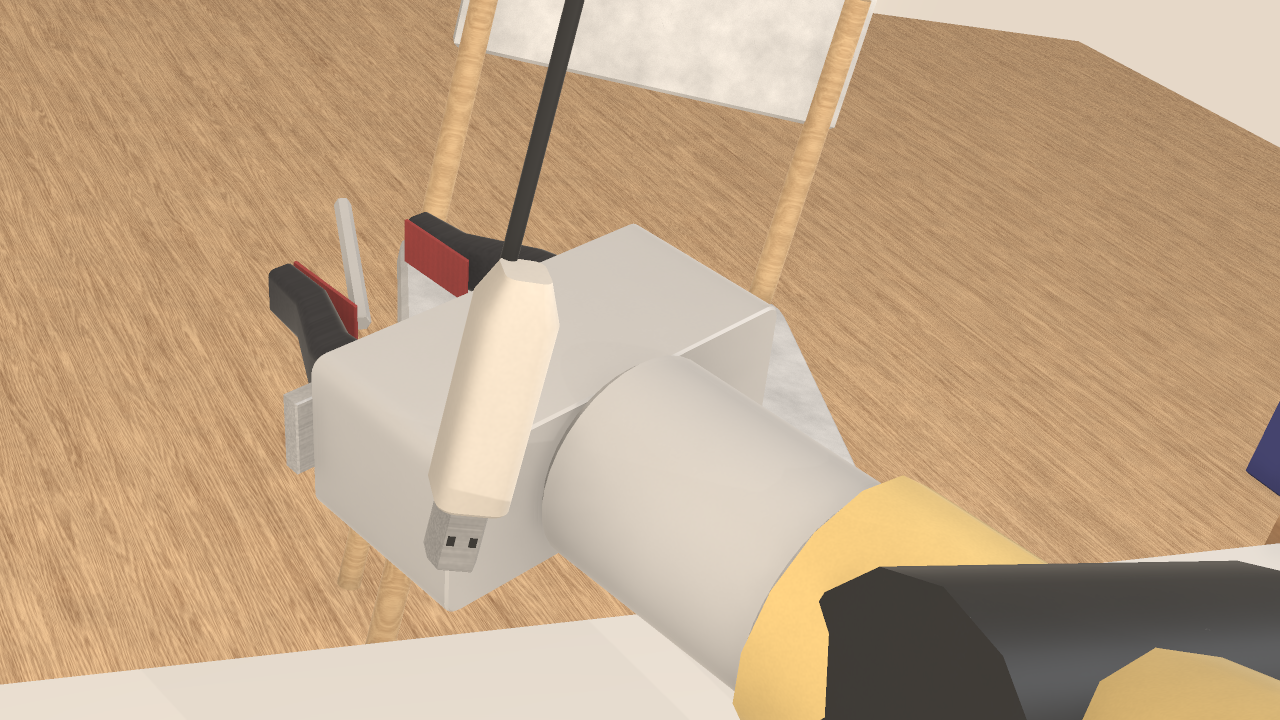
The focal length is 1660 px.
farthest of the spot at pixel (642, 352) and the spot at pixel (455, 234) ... The spot at pixel (455, 234).
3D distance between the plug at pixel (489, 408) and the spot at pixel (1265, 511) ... 288.6cm.
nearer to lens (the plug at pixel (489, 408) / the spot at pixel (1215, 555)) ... The plug at pixel (489, 408).
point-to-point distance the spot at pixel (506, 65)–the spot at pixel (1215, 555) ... 324.2cm.
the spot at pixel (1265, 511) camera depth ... 289.4cm.
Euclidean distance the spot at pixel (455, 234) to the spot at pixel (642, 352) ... 9.9cm.
